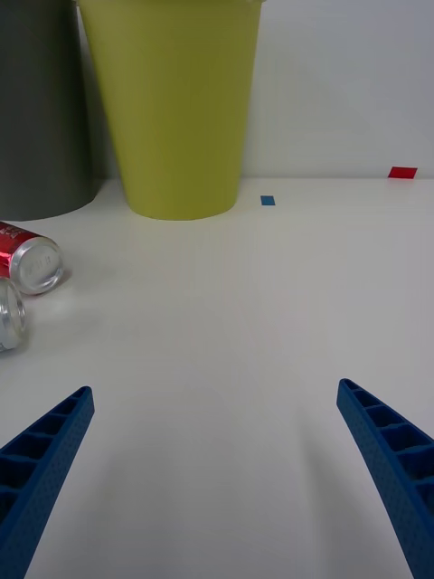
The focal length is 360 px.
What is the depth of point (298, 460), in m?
0.195
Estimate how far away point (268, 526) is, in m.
0.168
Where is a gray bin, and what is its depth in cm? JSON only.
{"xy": [44, 136], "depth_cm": 40.5}
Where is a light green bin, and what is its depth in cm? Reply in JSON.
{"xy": [175, 97], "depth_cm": 36.2}
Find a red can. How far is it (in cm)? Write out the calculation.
Location: (32, 264)
Edges: (31, 232), (31, 294)
Span in the image = 294 − 232 = 62 px
Real span ≈ 5.4 cm
Distance = focal length × real span / span in the image = 360 × 5.4 / 62 = 31.4 cm
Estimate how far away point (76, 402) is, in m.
0.145
